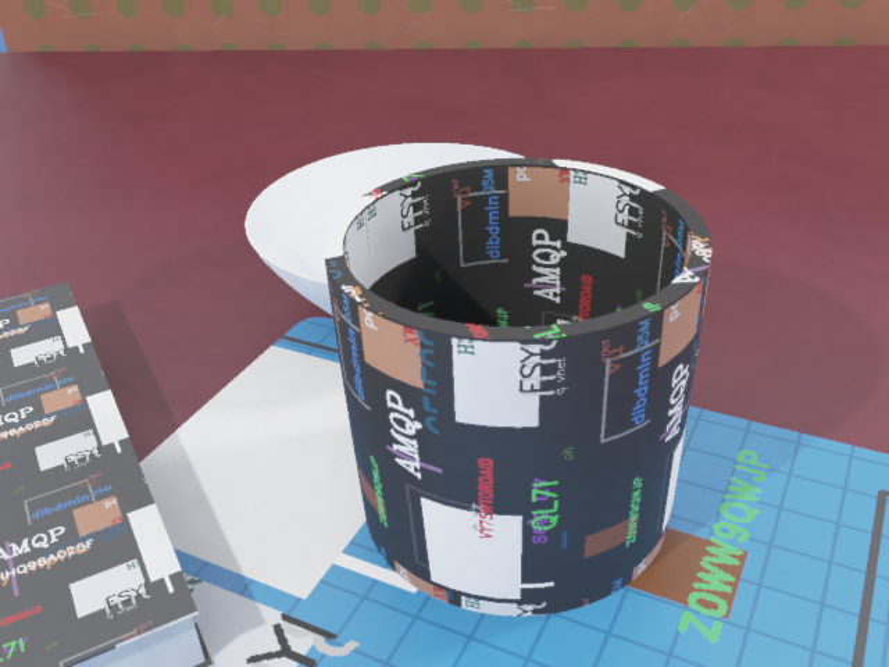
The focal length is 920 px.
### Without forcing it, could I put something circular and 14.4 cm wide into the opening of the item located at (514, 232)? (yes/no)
no

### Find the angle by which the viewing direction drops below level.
approx. 33°

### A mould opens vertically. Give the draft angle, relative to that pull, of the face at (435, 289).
approx. 1°

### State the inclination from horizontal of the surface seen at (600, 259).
approx. 89°

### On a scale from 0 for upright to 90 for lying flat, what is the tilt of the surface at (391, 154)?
approx. 25°

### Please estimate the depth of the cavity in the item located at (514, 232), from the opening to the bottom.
approx. 8.5 cm

